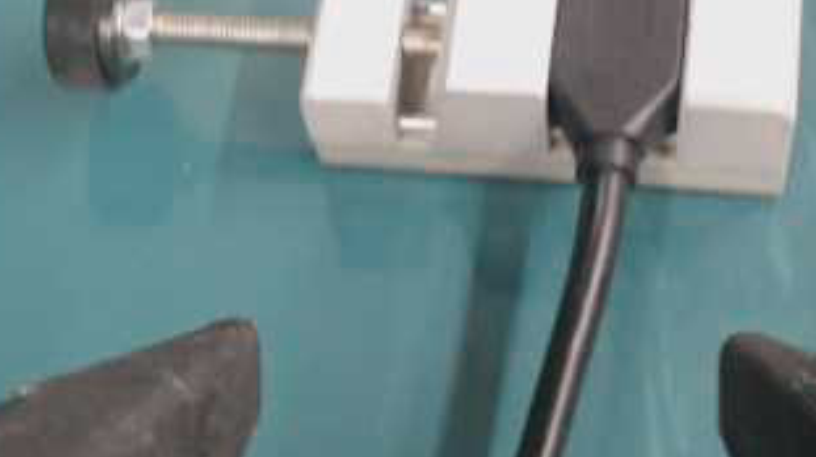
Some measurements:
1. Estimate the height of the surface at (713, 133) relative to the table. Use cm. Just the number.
1.6
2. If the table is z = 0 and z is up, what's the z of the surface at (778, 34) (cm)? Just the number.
2.2
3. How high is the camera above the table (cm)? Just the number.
20.2
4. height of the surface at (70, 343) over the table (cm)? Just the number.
0.0
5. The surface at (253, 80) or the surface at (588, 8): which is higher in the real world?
surface at (588, 8)
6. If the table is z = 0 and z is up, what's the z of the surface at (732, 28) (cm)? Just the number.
2.2
